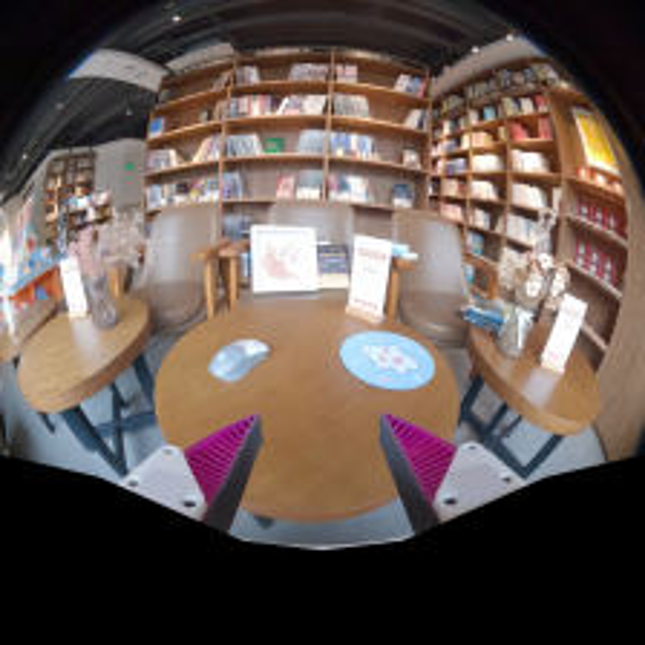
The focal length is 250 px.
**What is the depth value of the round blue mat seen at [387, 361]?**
0.50 m

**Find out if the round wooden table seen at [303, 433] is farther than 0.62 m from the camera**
no

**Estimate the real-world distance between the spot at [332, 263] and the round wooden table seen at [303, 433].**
0.91 m

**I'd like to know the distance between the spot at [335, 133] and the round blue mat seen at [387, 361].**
1.91 m

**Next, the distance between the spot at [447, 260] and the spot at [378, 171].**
1.28 m

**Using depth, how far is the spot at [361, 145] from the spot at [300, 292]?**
1.47 m

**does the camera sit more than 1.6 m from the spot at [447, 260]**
no

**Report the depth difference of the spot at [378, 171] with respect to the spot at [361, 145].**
0.33 m

